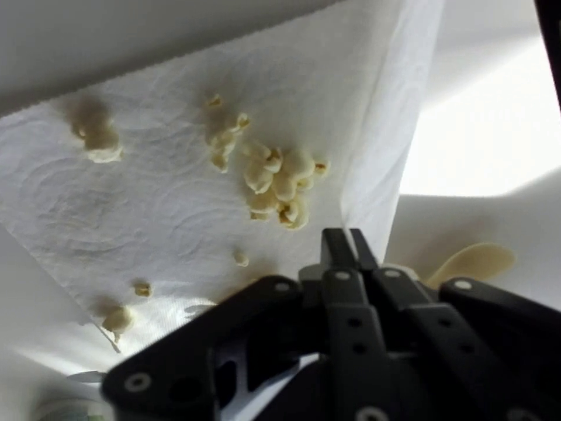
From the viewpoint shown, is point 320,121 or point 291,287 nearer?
point 291,287

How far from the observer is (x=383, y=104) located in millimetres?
192

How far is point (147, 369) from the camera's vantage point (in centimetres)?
8.7

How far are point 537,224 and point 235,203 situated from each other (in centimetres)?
18.3

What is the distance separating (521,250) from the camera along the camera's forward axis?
27.8 cm

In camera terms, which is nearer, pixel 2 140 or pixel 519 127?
pixel 2 140

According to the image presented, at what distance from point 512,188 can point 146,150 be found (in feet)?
0.641

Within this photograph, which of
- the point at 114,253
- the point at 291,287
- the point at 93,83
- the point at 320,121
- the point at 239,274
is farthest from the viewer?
the point at 239,274

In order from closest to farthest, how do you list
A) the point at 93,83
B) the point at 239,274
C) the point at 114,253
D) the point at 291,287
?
the point at 291,287
the point at 93,83
the point at 114,253
the point at 239,274

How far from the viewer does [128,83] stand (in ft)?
0.566

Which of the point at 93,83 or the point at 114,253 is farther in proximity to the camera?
the point at 114,253

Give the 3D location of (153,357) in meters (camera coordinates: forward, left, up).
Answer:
(0.091, 0.027, -0.032)

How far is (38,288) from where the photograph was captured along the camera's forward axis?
24.0 cm

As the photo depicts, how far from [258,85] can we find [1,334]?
0.226 m

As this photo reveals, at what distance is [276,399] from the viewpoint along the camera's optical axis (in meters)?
0.084

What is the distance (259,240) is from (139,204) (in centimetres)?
6.8

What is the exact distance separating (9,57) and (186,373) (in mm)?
144

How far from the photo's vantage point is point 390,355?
9.7 cm

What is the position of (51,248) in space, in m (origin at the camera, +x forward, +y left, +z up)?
(0.223, 0.122, -0.020)

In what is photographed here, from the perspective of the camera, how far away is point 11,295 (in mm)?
241

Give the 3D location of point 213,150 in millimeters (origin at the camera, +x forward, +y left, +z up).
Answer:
(198, 32, 28)

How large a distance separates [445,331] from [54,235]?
196mm

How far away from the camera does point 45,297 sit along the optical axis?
246 millimetres
